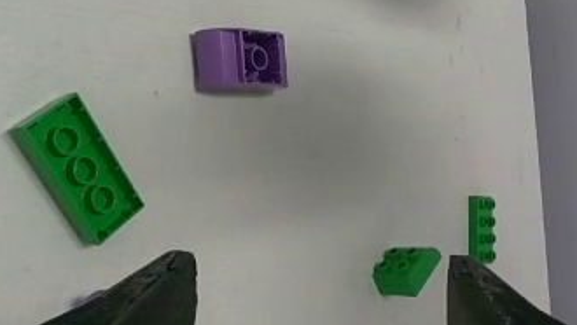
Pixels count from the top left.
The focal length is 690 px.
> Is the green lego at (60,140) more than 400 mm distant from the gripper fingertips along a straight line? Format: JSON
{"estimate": false}
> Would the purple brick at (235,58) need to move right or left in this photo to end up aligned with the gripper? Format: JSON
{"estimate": "right"}
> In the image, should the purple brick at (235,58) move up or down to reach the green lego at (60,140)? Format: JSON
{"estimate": "down"}
